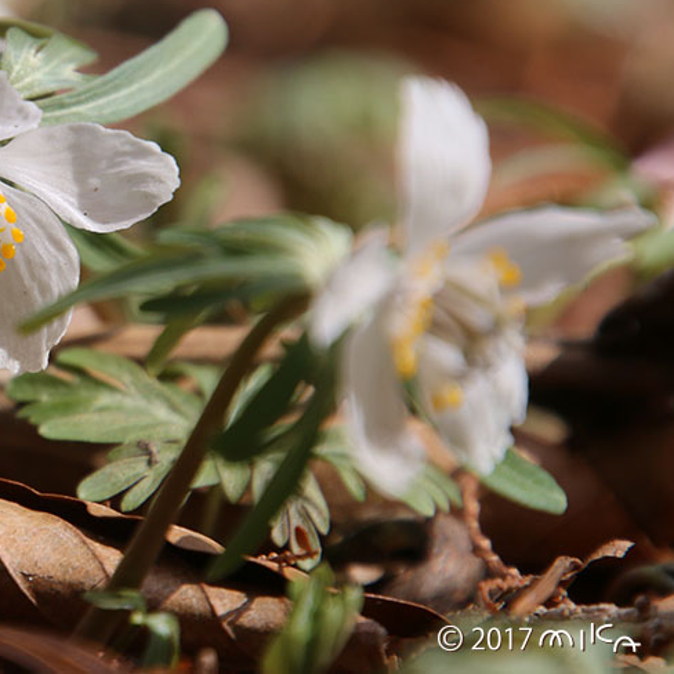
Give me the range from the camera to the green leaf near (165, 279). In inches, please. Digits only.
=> 2.8
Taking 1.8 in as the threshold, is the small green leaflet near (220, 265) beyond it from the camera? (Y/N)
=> Y
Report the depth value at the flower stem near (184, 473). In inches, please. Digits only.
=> 3.1
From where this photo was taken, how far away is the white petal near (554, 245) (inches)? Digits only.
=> 3.0
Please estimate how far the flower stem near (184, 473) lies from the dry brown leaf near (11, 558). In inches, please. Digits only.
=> 0.5
